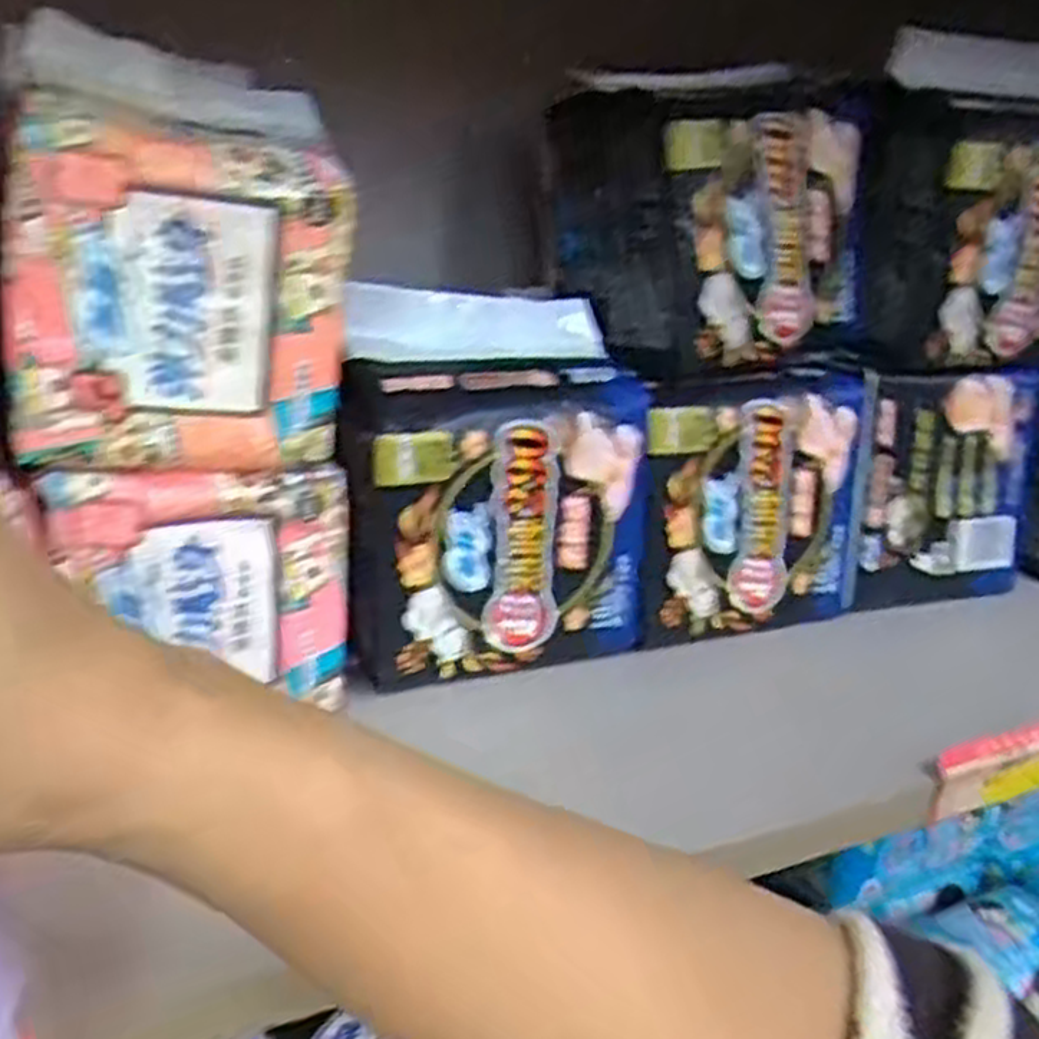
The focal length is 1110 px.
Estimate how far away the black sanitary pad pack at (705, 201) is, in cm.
47.7
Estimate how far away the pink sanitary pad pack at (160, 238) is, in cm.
35.1
